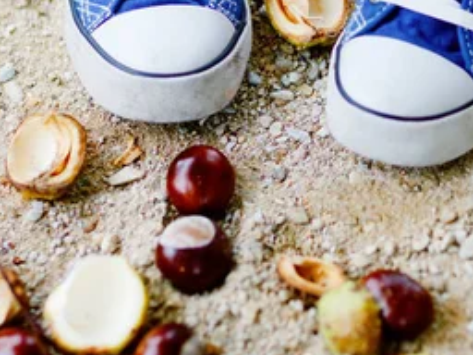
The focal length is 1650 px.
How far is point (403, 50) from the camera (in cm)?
61.5
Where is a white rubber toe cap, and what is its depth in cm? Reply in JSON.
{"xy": [401, 78], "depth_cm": 61.0}
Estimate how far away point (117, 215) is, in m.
0.628
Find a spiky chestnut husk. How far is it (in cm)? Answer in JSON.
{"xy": [350, 322], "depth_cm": 56.6}
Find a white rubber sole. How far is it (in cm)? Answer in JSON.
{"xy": [431, 130], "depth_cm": 61.2}
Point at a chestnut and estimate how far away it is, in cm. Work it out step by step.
Location: (194, 254)
Endpoints: (174, 222), (215, 287)
Size in the image = √((215 - 174)² + (287 - 222)²) = 77 px
Physical size ≈ 2.7 cm
Distance = focal length × physical size / size in the image = 1650 × 2.7 / 77 = 57.9 cm
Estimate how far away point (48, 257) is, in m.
0.616
